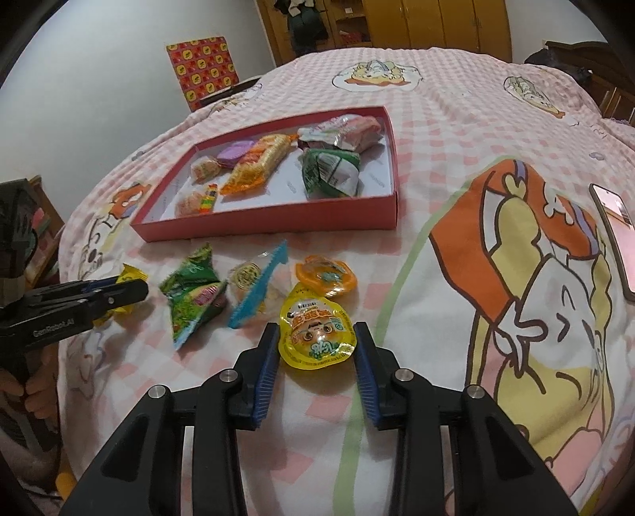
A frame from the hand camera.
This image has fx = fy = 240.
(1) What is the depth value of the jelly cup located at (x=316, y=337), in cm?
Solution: 10.8 centimetres
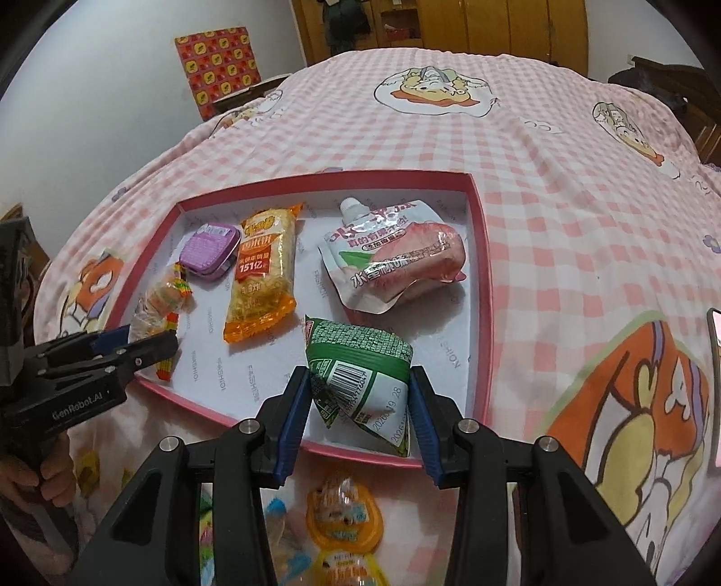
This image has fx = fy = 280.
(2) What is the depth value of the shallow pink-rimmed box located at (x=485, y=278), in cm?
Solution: 12.7 centimetres
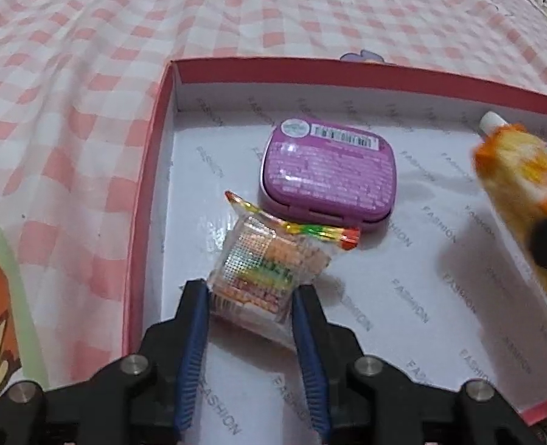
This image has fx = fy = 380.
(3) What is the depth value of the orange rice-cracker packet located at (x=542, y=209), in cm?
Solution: 10.9 centimetres
